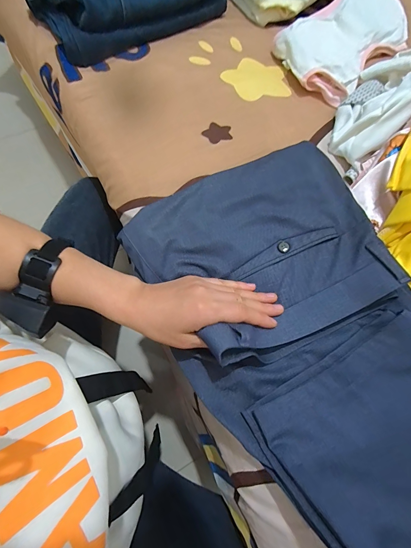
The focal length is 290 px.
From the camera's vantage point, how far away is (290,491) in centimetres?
26.8

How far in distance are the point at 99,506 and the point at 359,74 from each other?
673 mm

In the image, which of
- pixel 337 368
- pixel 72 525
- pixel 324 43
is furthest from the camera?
pixel 324 43

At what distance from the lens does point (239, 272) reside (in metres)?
0.357

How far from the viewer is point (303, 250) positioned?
0.362 metres

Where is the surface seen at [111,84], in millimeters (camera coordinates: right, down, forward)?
(-158, -318, 449)

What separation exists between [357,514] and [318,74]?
559 millimetres

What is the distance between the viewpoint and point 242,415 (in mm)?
318

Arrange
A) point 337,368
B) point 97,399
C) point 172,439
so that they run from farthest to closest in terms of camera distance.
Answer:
point 172,439, point 97,399, point 337,368

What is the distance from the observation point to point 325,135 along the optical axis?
460 mm

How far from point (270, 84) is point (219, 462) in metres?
0.612

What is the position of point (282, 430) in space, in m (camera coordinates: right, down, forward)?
(0.073, 0.152, 0.298)

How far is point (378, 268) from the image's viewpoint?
0.331 meters

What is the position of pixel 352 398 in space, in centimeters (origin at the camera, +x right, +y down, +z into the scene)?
(14.7, 12.4, 31.2)

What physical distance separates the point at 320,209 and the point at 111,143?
322 millimetres

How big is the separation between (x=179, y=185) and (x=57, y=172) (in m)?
0.937

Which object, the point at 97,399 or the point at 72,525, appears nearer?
the point at 72,525

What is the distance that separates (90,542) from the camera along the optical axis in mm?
210

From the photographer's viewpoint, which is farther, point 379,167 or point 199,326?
point 379,167

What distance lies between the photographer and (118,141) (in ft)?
1.396

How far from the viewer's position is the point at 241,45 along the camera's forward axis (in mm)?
511

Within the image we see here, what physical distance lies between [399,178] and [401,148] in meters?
0.047

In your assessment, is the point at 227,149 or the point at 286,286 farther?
the point at 227,149
